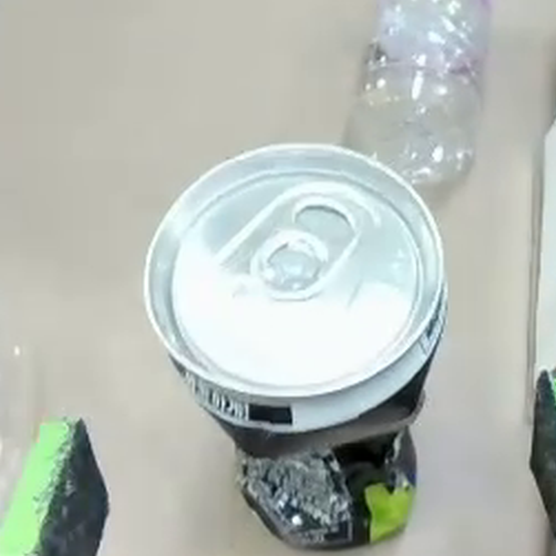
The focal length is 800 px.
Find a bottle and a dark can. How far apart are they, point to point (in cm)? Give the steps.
Bottle: at (415, 116), depth ≈ 30.0 cm
Dark can: at (297, 284), depth ≈ 14.1 cm
Difference across the image ≈ 6.9 cm
Depth difference = 30.0 − 14.1 = 15.9 cm
Distance = √(difference across the image² + depth difference²) = √(6.9² + 15.9²) = 17.3 cm
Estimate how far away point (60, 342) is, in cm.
28.2
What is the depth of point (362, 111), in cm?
31.8
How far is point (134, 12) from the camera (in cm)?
40.0
